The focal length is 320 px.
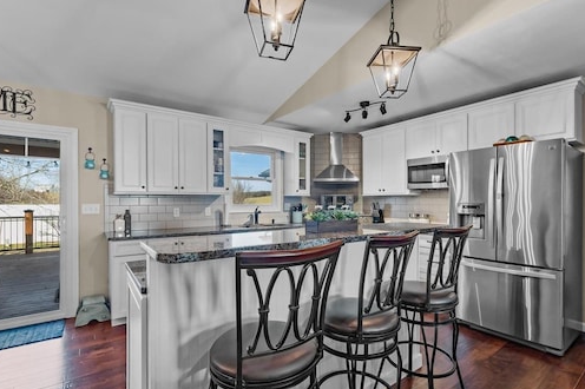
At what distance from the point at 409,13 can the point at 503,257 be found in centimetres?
241

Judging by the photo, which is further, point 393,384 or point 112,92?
point 112,92

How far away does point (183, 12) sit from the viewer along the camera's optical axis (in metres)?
2.96

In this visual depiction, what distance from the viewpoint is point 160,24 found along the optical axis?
303cm

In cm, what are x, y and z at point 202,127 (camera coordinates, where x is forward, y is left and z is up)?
(420, 115, 85)

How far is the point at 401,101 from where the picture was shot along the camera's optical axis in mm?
3919

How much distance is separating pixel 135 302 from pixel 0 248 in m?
2.84

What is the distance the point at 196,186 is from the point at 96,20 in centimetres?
195

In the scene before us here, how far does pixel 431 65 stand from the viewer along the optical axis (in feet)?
9.57

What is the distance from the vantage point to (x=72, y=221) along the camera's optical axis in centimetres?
361

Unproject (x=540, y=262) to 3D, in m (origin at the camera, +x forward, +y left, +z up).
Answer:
(2.69, -2.16, -0.59)

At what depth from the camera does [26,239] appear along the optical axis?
11.4 ft

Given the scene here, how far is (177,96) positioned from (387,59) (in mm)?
2821

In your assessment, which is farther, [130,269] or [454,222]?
[454,222]

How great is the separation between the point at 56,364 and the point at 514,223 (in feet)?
13.3

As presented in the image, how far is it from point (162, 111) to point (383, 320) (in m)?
3.47

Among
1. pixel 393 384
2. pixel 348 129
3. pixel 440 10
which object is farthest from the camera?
pixel 348 129

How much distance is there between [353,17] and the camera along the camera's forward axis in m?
3.28

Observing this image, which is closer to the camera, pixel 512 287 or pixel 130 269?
pixel 130 269

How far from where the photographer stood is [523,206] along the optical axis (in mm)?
2812

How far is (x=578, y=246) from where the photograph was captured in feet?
9.64

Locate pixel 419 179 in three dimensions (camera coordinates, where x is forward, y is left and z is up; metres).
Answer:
(4.32, -1.74, 0.20)

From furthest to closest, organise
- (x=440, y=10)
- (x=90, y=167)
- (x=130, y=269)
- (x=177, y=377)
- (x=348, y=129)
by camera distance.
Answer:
1. (x=348, y=129)
2. (x=90, y=167)
3. (x=440, y=10)
4. (x=130, y=269)
5. (x=177, y=377)
